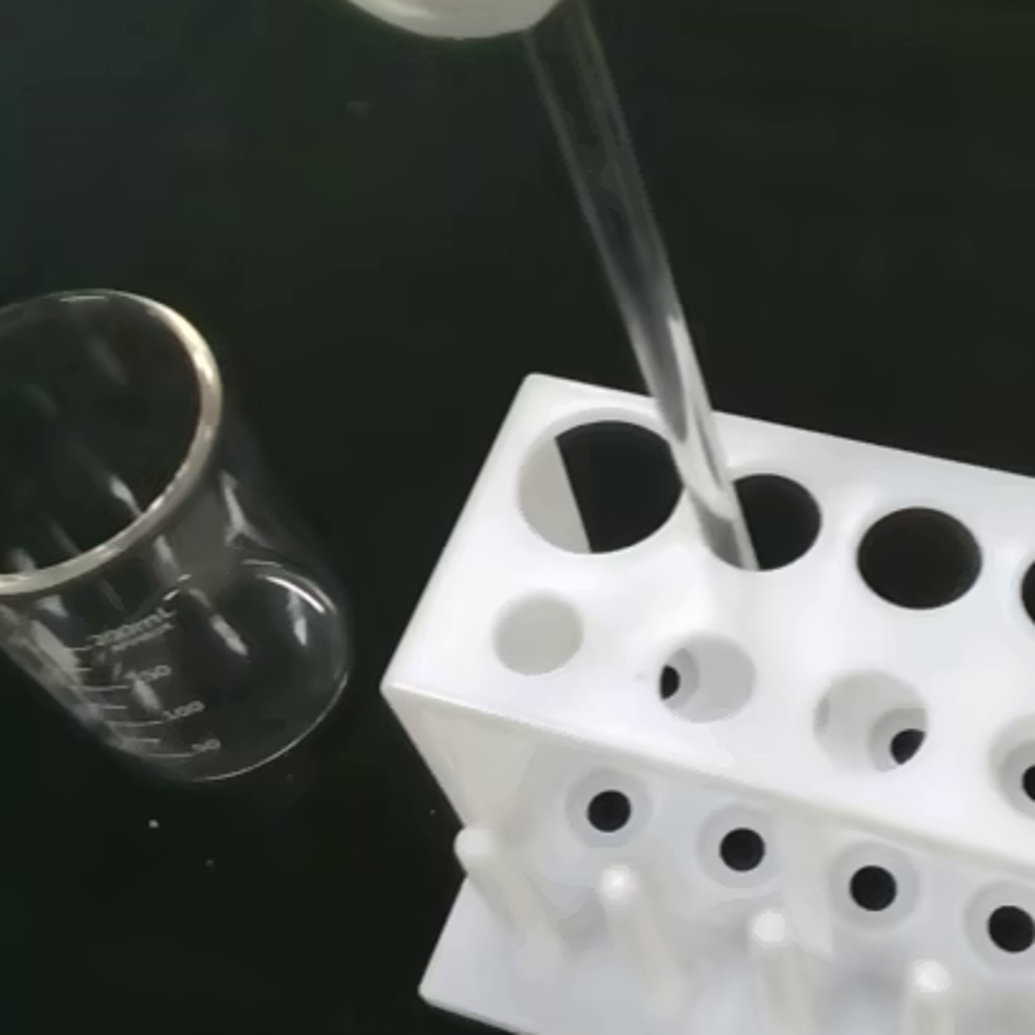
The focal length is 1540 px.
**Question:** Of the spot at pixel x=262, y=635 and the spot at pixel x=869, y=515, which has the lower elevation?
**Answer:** The spot at pixel x=262, y=635 is lower.

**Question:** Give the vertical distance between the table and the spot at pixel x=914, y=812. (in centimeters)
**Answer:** It's 8.7 centimeters up.

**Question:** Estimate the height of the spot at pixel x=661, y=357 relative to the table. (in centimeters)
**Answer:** It's 14.2 centimeters up.

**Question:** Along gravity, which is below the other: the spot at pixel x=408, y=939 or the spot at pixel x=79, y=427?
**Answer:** It's the spot at pixel x=408, y=939.

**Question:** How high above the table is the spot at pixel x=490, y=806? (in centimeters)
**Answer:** It's 3.2 centimeters up.

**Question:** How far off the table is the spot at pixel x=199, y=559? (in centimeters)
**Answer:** It's 7.6 centimeters up.

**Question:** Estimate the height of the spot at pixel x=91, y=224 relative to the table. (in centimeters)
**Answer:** Its height is 0.0 centimeters.

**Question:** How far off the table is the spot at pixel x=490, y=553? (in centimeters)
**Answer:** It's 8.6 centimeters up.

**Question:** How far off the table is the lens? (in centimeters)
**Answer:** The camera is at 31.6 centimeters.

